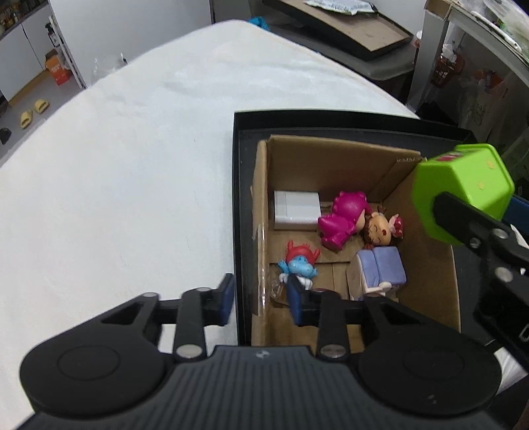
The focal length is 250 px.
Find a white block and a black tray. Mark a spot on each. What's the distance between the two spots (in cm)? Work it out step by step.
White block: at (295, 215), depth ≈ 23.3 cm
Black tray: at (236, 198), depth ≈ 26.5 cm
Difference across the image ≈ 6.2 cm
Depth difference = 26.5 - 23.3 = 3.2 cm
Total distance = sqrt(difference across the image^2 + depth difference^2) = sqrt(6.2^2 + 3.2^2) = 7.0 cm
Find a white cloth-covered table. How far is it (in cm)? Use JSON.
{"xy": [115, 185], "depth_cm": 28.8}
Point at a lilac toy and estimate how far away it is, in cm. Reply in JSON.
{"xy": [380, 268], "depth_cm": 19.4}
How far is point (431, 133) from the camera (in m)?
0.316
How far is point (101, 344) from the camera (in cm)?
5.4
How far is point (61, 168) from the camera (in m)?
0.304
